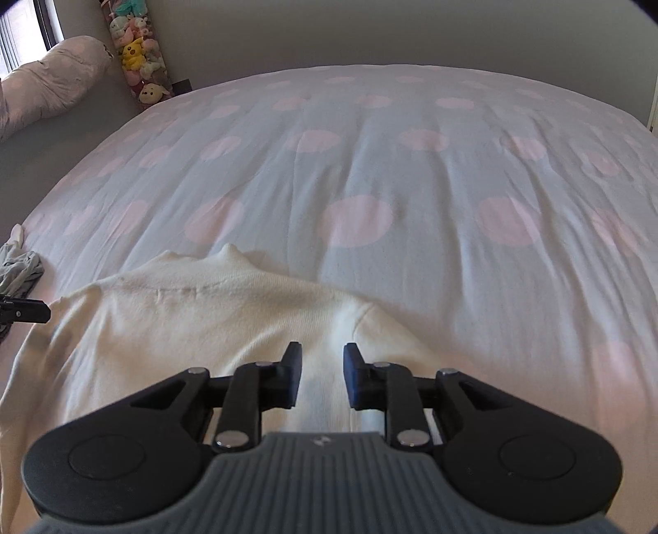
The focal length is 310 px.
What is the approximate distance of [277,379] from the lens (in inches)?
3.69

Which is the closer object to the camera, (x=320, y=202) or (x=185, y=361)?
(x=185, y=361)

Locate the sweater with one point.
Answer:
[214,312]

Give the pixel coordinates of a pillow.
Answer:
[54, 78]

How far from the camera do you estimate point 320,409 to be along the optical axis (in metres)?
0.175

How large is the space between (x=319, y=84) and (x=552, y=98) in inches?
22.10

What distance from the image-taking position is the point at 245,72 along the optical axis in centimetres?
141.6

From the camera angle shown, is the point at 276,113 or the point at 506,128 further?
the point at 276,113

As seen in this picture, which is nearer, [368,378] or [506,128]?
[368,378]

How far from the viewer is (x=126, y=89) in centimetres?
134.2

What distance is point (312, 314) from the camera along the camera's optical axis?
0.721ft

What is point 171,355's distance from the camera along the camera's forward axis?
0.686ft

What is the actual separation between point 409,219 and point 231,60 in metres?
1.722

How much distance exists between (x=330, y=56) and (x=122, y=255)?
149.7 cm

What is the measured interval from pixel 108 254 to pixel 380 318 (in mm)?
326

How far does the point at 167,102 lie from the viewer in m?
0.802

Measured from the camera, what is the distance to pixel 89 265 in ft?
0.990

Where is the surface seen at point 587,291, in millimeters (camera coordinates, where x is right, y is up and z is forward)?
(221, -12, 191)

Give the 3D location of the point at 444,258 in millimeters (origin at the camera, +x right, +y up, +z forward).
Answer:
(94, 15, 236)
